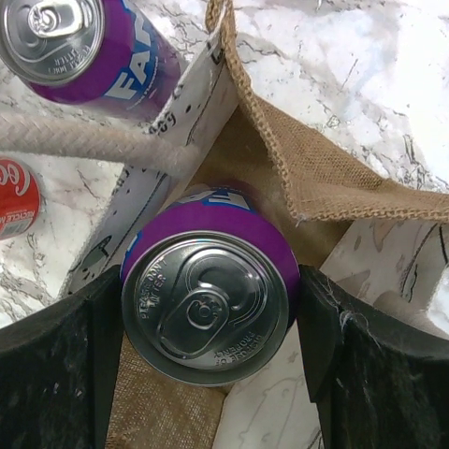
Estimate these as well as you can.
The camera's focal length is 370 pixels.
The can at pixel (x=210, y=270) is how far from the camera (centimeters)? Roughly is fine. Relative to the camera, the can at pixel (x=210, y=270) sits at a depth of 12 cm.
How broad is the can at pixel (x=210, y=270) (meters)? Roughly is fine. Measured across, the can at pixel (x=210, y=270) comes to 0.06 m.
